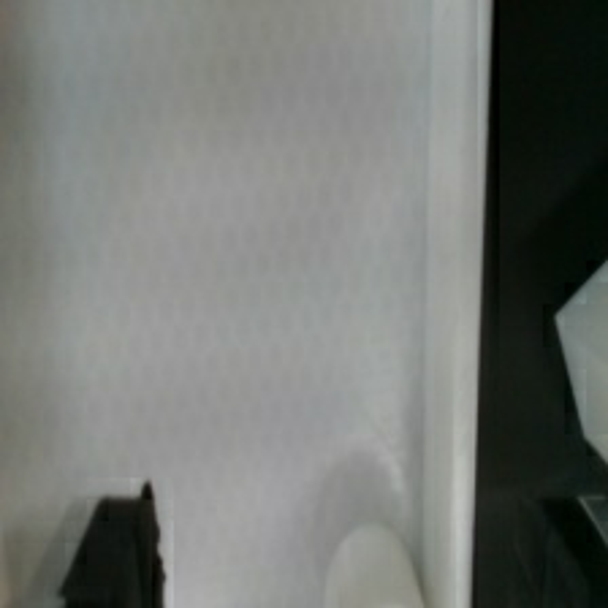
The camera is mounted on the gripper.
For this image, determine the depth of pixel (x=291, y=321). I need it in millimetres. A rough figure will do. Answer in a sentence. Seen from the camera, pixel (x=291, y=321) lies at a depth of 141 millimetres.
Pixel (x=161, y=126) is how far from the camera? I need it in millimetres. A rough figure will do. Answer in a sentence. The depth at pixel (x=161, y=126) is 130 millimetres.
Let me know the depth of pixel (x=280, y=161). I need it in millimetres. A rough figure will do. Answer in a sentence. Pixel (x=280, y=161) has a depth from the camera of 134 millimetres.
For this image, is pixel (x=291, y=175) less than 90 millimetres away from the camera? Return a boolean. False
